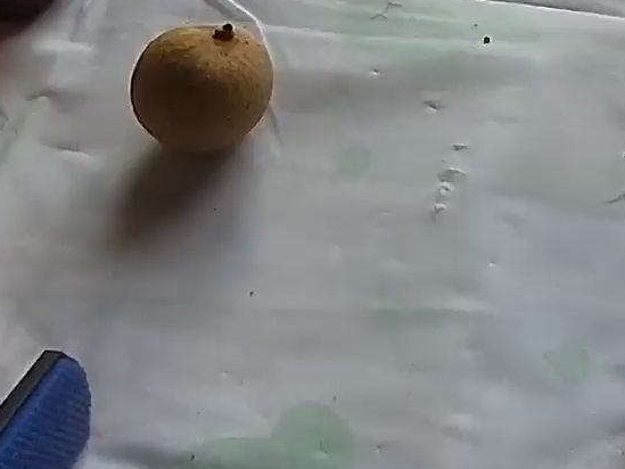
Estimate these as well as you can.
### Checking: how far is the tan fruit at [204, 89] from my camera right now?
Maybe 0.129m.

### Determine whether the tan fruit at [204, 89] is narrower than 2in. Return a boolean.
True

